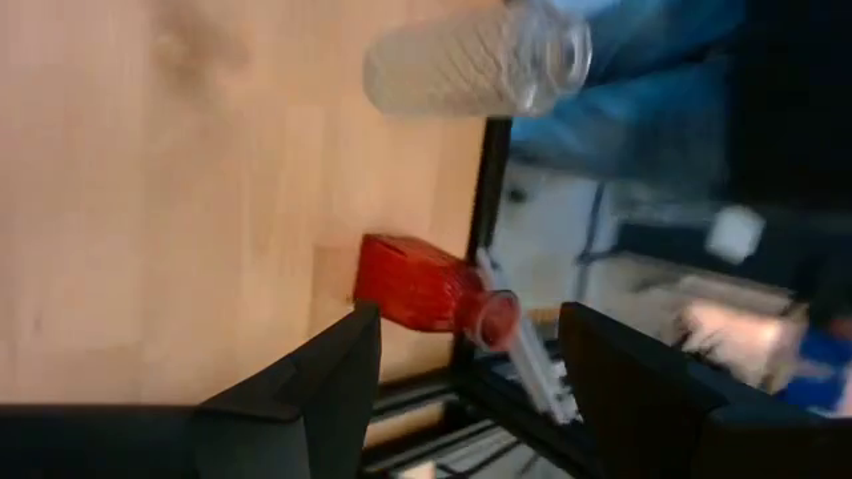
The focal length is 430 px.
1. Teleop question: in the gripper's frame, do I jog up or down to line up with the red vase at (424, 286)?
down
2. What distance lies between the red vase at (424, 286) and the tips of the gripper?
around 16.5 cm
